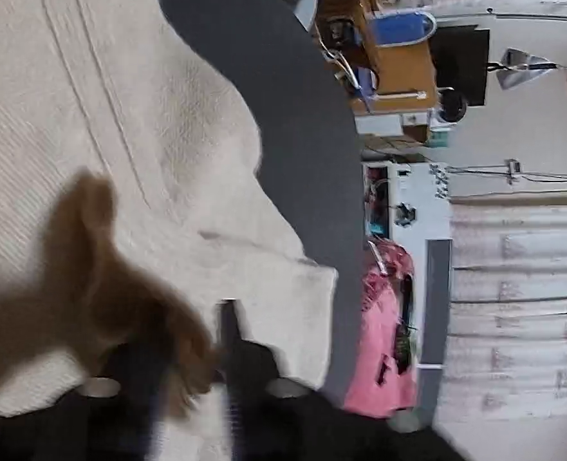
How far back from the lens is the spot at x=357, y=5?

From the lens, the spot at x=357, y=5 is about 2.8 feet away.

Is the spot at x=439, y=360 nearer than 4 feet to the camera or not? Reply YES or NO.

NO

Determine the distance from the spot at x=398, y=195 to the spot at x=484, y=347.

From the spot at x=398, y=195 to the spot at x=484, y=347 it is 4.3 feet.

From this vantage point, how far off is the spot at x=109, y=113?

The camera is separated from the spot at x=109, y=113 by 0.4 feet.

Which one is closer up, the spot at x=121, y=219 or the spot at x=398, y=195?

In this photo, of the spot at x=121, y=219 and the spot at x=398, y=195, the one closer to the camera is the spot at x=121, y=219.

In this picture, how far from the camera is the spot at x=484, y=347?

Measured from the camera, the spot at x=484, y=347 is 8.5 feet away.

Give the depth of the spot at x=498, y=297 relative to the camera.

The scene depth at the spot at x=498, y=297 is 8.4 feet.

